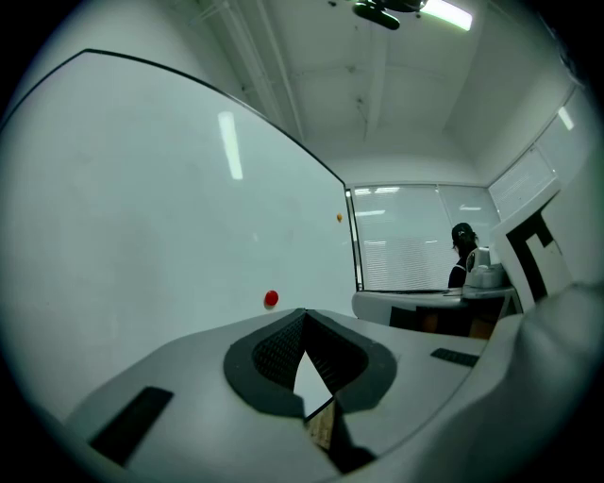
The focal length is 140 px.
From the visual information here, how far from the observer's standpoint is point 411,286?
4.453 ft

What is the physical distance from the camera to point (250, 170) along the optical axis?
29.8 centimetres

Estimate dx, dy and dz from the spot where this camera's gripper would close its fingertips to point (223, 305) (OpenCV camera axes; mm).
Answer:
(-136, 52, 89)

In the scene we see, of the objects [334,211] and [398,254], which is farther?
[398,254]

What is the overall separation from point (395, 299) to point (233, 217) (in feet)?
0.876

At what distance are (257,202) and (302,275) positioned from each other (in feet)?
0.664

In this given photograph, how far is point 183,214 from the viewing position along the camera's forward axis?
0.183m

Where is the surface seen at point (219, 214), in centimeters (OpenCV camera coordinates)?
(-14.8, -4.4, 22.8)

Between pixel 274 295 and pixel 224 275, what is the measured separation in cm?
10.7

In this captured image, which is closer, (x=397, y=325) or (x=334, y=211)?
(x=397, y=325)

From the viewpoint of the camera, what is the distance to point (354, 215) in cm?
171.5

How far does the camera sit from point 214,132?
0.788ft

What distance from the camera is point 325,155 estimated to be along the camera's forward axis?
2.053 metres

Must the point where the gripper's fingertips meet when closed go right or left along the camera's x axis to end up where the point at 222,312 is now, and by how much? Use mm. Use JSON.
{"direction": "left", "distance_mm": 137}

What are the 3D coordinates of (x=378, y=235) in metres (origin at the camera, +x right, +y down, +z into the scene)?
(0.906, -0.052, 1.590)

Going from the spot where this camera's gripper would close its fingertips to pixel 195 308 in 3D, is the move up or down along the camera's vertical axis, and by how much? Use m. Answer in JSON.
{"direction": "down", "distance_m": 0.047}

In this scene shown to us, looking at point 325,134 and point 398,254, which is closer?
point 398,254

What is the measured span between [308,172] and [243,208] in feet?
1.003

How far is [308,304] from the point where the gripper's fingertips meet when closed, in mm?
249

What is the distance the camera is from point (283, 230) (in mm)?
332

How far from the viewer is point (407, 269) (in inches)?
55.75

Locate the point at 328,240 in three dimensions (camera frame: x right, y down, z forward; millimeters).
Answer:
(85, 1, 468)

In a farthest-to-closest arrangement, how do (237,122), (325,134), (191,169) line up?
(325,134), (237,122), (191,169)

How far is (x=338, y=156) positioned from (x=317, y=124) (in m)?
0.717

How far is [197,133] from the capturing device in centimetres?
21.1

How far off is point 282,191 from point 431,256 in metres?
1.924

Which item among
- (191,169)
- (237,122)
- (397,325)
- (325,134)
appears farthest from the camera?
(325,134)
